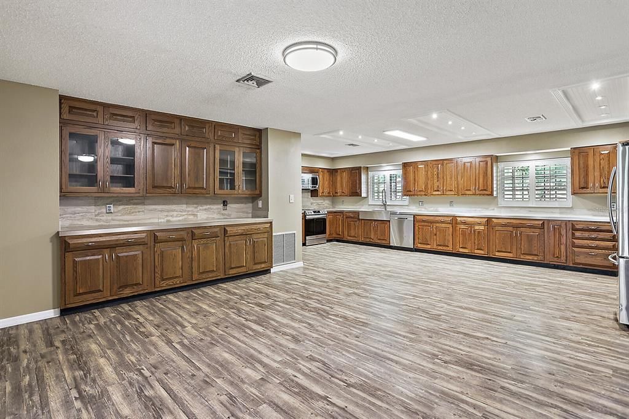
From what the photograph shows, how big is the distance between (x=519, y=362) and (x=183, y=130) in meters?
4.76

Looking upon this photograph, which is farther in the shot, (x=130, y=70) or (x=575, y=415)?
(x=130, y=70)

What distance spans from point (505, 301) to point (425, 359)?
2084mm

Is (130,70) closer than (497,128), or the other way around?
(130,70)

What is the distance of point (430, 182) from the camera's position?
7.91m

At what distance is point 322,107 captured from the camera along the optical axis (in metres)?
4.44

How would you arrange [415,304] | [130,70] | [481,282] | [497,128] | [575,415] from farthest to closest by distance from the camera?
[497,128] → [481,282] → [415,304] → [130,70] → [575,415]

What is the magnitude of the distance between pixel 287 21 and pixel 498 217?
19.3ft

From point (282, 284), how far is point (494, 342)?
2893mm

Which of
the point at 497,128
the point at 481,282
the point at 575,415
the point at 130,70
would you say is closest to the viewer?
the point at 575,415

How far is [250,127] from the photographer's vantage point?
18.7 ft

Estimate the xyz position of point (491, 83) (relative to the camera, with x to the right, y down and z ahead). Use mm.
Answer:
(1865, -1329, 3559)

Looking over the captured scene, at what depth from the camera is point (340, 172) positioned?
10.1 m

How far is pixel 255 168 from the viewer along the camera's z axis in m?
5.81

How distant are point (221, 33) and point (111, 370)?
8.57ft

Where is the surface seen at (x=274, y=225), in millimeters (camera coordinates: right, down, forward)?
(-682, 280, 5820)

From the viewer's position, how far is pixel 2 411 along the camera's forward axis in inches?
79.5

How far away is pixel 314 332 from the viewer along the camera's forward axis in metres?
3.19

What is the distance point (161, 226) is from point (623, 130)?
7210 mm

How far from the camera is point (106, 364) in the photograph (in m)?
2.59

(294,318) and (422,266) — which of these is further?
(422,266)

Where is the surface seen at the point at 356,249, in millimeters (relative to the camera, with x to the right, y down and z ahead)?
(1044, 998, 8391)

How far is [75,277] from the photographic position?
3.72 meters
